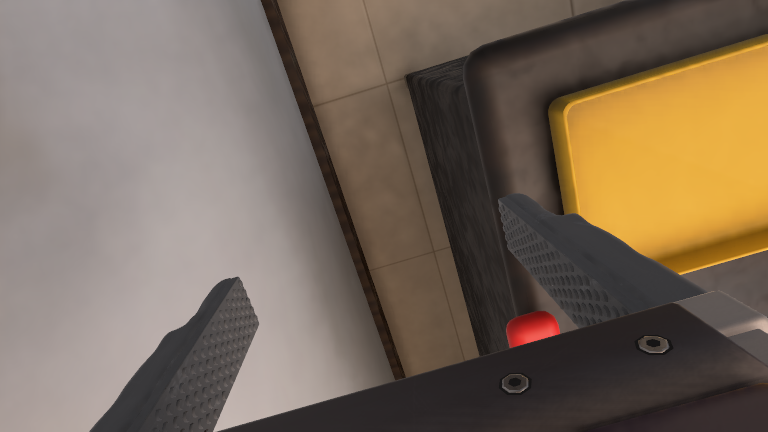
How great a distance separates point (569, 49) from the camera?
12.41 inches

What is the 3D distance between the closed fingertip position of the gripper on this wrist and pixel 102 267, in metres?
0.134

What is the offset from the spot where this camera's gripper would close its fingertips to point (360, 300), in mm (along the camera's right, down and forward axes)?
(-50, 173, 817)

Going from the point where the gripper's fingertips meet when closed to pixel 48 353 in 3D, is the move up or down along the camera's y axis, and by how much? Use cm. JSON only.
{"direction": "down", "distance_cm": 3.3}

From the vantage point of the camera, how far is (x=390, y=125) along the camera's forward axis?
1059 millimetres

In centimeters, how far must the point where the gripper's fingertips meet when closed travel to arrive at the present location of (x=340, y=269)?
68.8

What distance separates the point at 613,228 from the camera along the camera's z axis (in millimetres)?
361

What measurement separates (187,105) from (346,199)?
75.1 cm

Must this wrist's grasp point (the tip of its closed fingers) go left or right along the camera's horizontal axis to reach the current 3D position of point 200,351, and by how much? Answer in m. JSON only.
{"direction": "left", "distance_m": 0.053}

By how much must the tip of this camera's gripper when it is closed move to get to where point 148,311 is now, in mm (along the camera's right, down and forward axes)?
(-123, 31, 51)

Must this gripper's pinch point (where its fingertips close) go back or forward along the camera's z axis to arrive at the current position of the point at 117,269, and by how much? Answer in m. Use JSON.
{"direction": "forward", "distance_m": 0.036}

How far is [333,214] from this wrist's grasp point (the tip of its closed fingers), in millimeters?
807

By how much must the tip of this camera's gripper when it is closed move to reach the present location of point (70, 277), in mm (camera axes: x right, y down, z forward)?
(-132, 7, 5)

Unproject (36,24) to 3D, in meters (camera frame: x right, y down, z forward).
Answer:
(-0.171, -0.094, 0.216)

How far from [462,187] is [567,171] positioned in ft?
1.013

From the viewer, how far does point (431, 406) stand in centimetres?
6.5

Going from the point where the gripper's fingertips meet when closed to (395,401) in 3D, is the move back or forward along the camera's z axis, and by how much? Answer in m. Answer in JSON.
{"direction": "back", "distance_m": 0.116}

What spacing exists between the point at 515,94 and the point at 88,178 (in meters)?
0.275

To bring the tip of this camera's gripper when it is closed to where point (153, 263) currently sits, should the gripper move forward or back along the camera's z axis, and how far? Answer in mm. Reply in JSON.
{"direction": "forward", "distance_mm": 68}

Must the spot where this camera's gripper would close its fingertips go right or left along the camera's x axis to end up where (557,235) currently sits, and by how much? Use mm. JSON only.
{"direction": "right", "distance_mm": 55}
